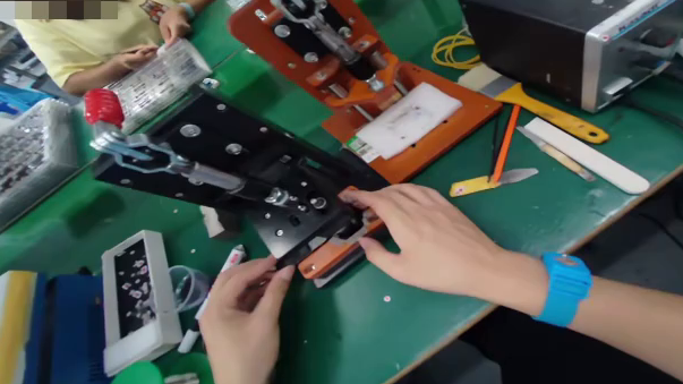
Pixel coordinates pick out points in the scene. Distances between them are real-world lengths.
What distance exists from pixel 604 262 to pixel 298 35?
105.5 cm

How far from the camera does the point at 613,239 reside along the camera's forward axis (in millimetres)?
888

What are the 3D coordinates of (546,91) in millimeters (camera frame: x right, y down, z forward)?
(215, -139, 335)

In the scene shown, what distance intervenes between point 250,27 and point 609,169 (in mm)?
348

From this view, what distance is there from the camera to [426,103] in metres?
0.38

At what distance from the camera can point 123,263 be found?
581 millimetres

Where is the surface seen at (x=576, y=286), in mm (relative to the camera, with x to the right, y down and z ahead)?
(166, 86, 256)

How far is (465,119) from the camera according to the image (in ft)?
1.21

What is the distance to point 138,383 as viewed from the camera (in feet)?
1.30

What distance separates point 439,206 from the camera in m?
0.33

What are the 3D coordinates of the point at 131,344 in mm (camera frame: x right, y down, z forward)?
(-231, 217, 466)

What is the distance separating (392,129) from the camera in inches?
15.86

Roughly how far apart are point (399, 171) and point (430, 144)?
2.09 inches

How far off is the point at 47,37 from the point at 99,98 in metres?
0.94

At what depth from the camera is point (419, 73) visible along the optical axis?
41.5 centimetres

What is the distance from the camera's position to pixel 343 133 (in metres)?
0.45

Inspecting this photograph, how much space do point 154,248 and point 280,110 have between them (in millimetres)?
447

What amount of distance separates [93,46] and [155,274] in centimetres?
84.6
